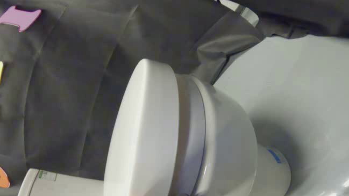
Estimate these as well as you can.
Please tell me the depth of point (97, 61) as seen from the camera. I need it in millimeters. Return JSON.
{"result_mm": 893}
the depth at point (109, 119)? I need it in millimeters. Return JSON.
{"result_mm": 1004}
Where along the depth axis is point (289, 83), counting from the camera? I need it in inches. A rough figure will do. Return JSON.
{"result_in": 22}
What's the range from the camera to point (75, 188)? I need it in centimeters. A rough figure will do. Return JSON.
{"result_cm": 44}
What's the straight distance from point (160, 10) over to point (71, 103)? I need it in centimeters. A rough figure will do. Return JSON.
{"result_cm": 77}
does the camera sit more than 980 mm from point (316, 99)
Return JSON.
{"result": false}
